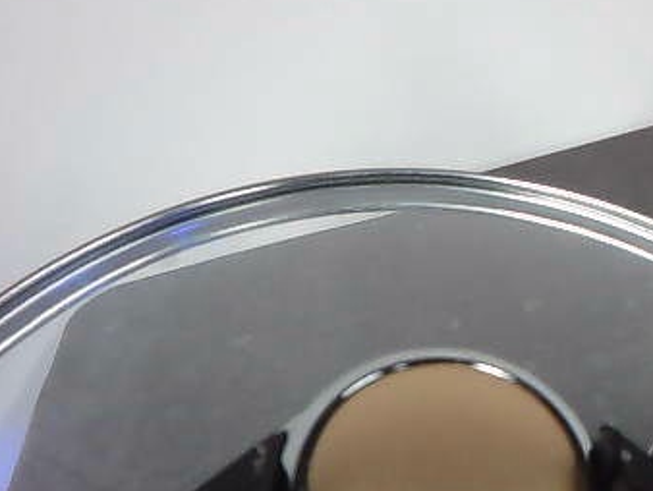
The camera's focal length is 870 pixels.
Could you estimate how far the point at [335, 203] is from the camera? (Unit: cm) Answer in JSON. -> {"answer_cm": 21.2}
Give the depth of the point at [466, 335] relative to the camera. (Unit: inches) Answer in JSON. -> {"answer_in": 27.4}
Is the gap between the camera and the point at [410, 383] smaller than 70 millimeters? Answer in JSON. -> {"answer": false}
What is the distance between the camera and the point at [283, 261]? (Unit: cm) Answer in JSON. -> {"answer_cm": 87.1}
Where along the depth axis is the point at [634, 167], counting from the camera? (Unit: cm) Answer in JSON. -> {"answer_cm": 81.1}
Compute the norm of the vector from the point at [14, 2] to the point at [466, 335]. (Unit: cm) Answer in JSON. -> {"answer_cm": 45.5}
